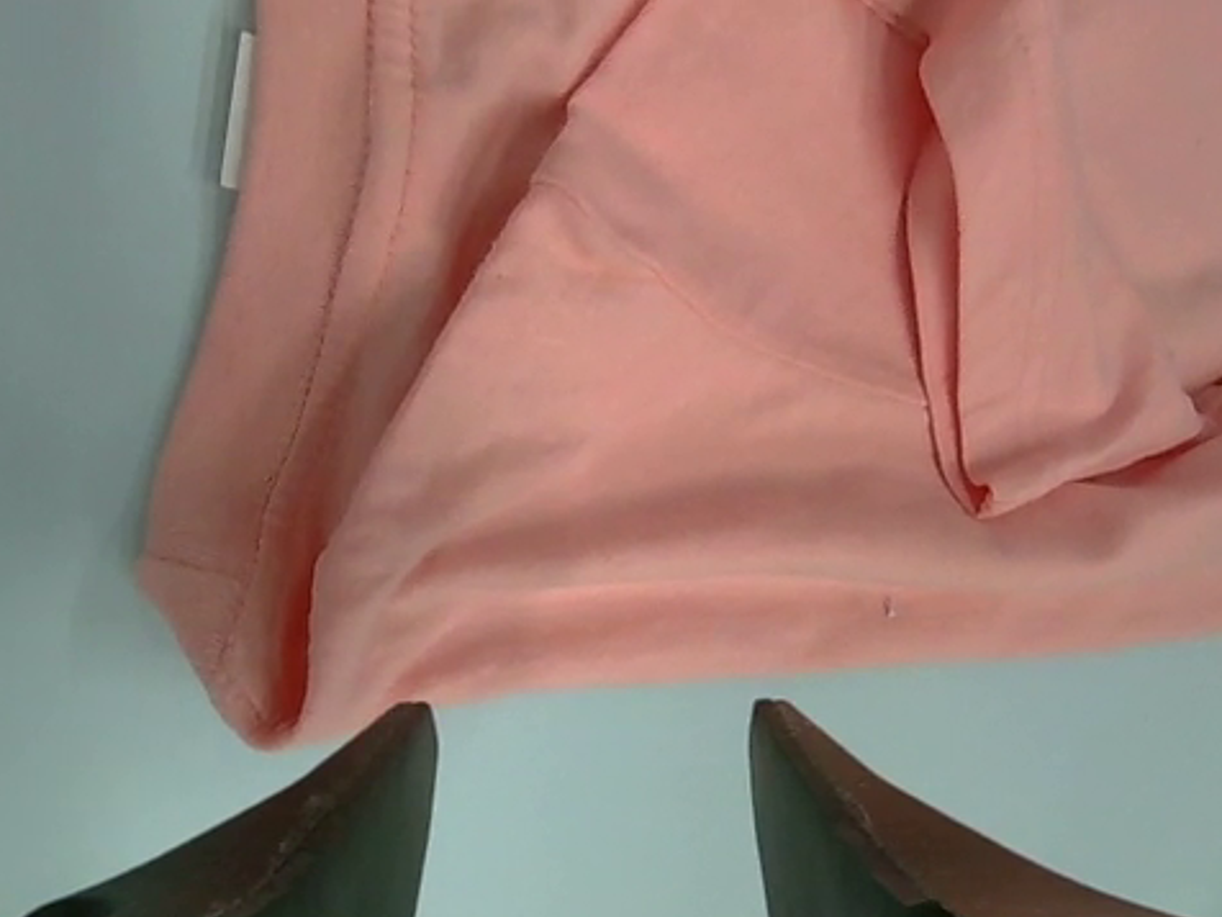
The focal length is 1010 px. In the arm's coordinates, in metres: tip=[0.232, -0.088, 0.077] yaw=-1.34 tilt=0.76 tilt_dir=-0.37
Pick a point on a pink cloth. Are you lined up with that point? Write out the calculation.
Pink cloth: at (679, 330)
Spot straight below the gripper: (443, 623)
Offset right in the picture ≈ 0.054 m
Offset up in the picture ≈ 0.057 m
Picture right, in the arm's axes = (cos(yaw), sin(yaw)) = (cos(-1.34), sin(-1.34)) = (0.229, -0.973)
Picture up, in the arm's axes = (-sin(yaw), cos(yaw)) = (0.973, 0.229)
Move = offset right * picture right + offset up * picture up = 0.054 * (0.229, -0.973) + 0.057 * (0.973, 0.229) = (0.068, -0.039) m
New position = tip + move = (0.232, -0.088) + (0.068, -0.039) = (0.300, -0.127) m
Distance to move = sqrt(0.068^2 + (-0.039)^2) = 0.078 m
Lined up (within 0.02 m)? 0.078 >= 0.02, so no
